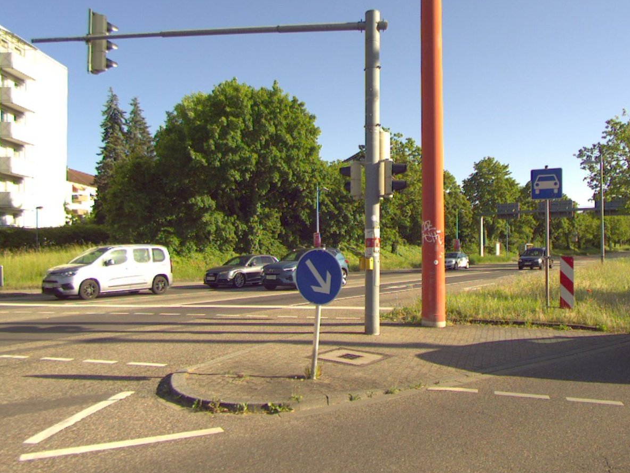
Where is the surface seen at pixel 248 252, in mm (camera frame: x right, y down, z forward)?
(-4918, 1159, 38910)

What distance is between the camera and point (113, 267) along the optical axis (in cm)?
1796

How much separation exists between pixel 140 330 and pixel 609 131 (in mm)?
39394

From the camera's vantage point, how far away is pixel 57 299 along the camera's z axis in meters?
17.2

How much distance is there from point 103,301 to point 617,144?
1492 inches

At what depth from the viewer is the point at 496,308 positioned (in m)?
10.3

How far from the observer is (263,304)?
536 inches

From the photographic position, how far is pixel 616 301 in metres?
10.7

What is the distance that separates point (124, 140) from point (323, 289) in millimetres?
66668

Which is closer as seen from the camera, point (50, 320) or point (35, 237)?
point (50, 320)

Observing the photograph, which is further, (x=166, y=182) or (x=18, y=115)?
(x=18, y=115)

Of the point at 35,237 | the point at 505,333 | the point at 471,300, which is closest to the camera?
the point at 505,333

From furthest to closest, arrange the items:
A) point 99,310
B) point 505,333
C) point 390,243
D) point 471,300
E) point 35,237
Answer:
point 390,243, point 35,237, point 99,310, point 471,300, point 505,333

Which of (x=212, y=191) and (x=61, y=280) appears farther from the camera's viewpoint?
(x=212, y=191)

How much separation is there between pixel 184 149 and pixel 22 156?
857 inches

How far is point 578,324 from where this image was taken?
9491mm

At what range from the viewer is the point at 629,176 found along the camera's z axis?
119 feet

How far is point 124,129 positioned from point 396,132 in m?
33.6

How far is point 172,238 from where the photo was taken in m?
34.4

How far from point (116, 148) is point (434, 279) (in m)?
59.8

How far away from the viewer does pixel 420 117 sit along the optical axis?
982 centimetres

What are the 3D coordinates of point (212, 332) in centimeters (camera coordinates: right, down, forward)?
(-179, 160, 916)

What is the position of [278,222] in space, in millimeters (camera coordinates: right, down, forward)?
(-2874, -1019, 42018)
